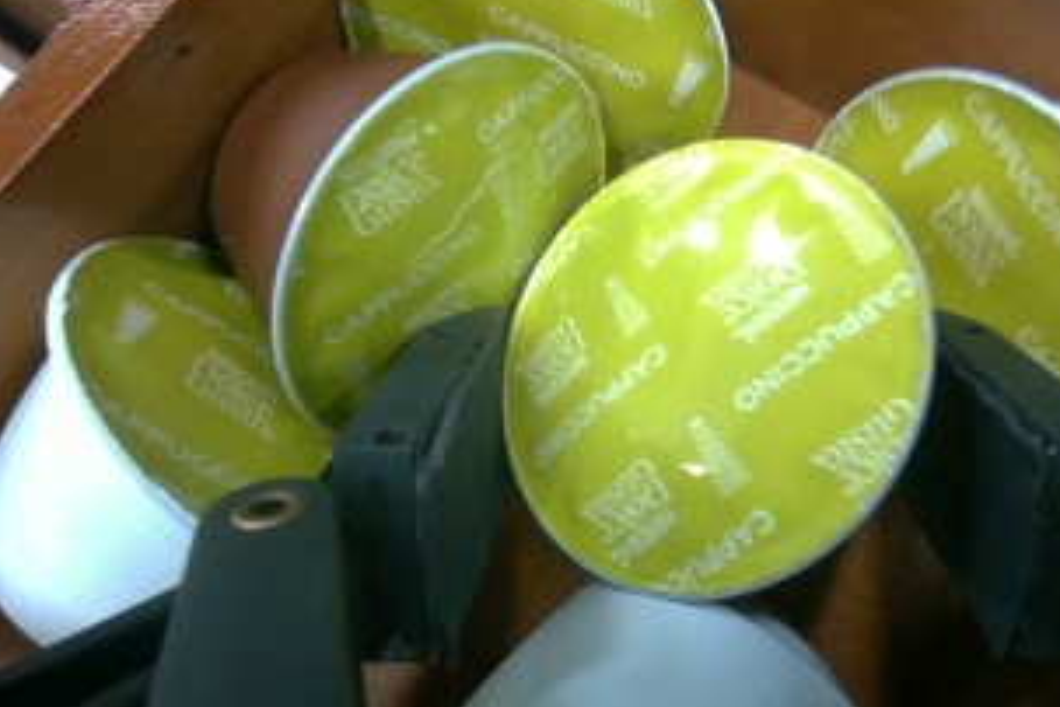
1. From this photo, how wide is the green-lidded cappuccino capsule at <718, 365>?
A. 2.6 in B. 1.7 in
B.
